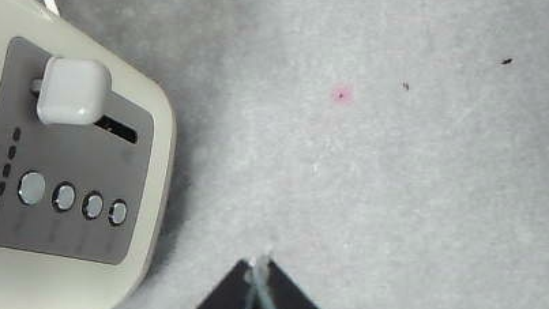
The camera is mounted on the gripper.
### Which is the more distant of the grey table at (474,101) and the short grey lever knob?
the grey table

### Judging by the image, how wide do you think the short grey lever knob is, in millimeters? No need to be exact.
28 millimeters

